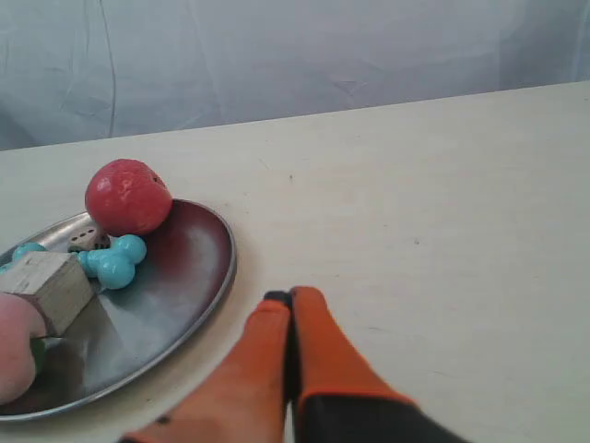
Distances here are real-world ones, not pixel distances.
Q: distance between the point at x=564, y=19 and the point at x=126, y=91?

About 72.8 cm.

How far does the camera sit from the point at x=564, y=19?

About 68.7 cm.

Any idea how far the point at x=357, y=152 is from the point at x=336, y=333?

About 48.1 cm.

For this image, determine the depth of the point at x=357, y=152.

About 56.1 cm.

